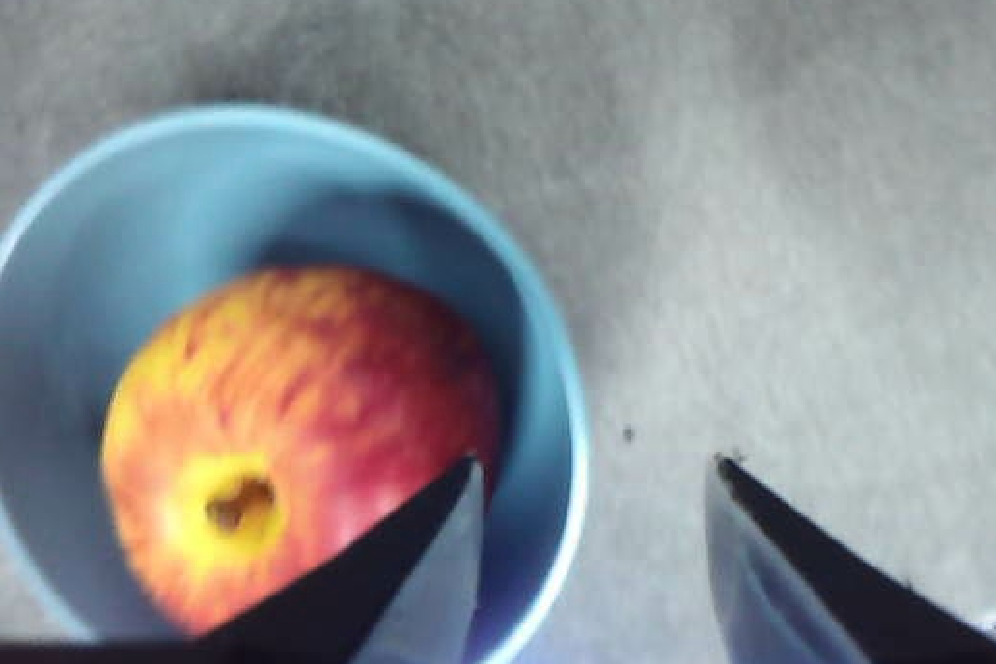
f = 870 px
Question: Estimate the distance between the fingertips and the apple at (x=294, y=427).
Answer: 5 centimeters.

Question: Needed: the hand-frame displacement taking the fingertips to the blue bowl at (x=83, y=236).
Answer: 10 centimeters to the left / 2 centimeters up / 5 centimeters forward.

